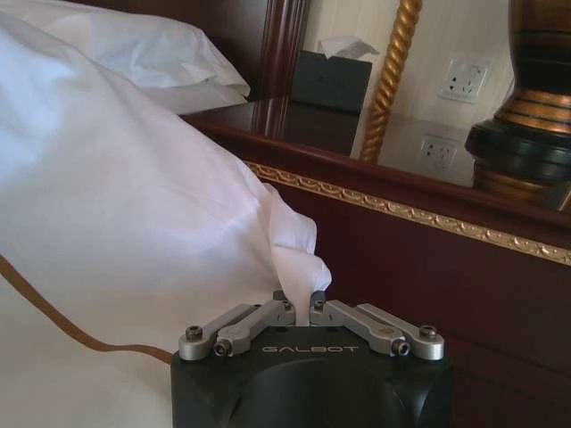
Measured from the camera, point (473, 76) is 83 centimetres away.
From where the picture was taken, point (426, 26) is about 82 centimetres away.
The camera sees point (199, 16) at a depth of 91 centimetres.
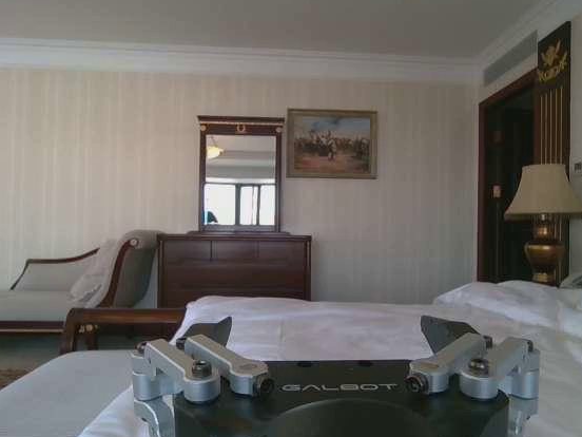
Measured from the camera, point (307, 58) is 375 centimetres away.
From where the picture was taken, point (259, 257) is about 318 centimetres away.
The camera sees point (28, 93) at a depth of 361 centimetres.
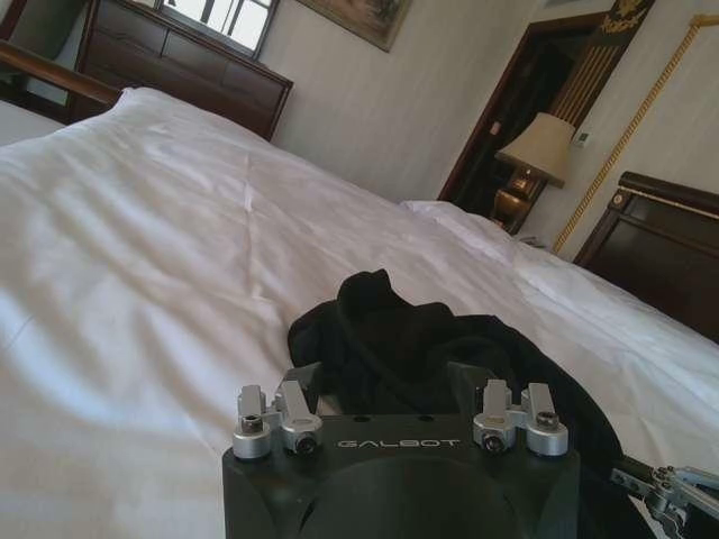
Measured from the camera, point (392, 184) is 381 centimetres away.
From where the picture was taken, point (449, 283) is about 83 centimetres away.
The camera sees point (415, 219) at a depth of 139 centimetres.
